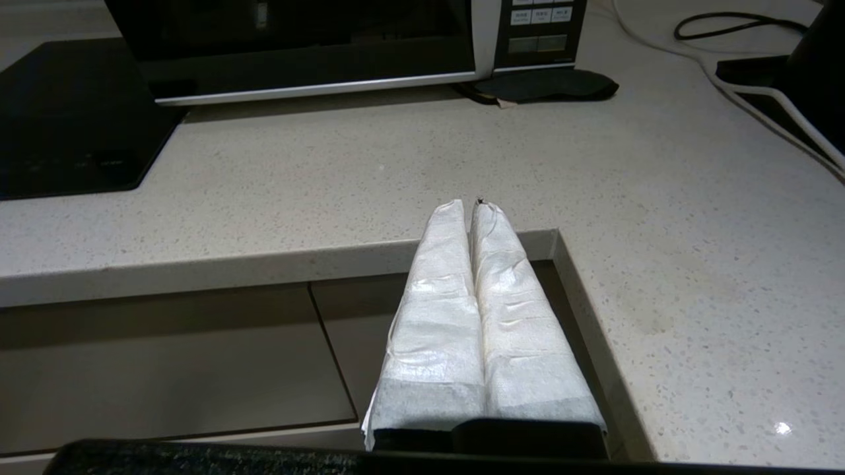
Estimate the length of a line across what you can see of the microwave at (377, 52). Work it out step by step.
Actual span: about 47.9 cm
Edge pixels: (132, 52), (575, 52)
Apparent span = 575 - 132 = 443 px
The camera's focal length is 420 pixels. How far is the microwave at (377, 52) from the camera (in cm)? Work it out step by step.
Depth = focal length * actual span / apparent span = 420 * 47.9 / 443 = 45.4 cm
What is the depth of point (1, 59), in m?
0.722
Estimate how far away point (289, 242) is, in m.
0.351
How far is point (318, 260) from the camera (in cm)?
34.2
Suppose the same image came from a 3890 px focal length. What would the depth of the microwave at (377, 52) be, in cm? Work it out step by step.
Depth = focal length * actual span / apparent span = 3890 * 47.9 / 443 = 420.6 cm
